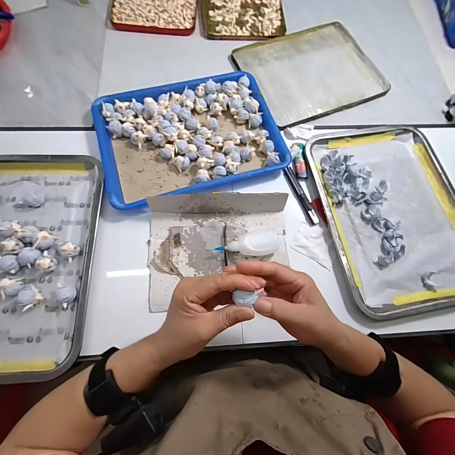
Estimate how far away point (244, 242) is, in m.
0.383
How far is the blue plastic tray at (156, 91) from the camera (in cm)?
45.0
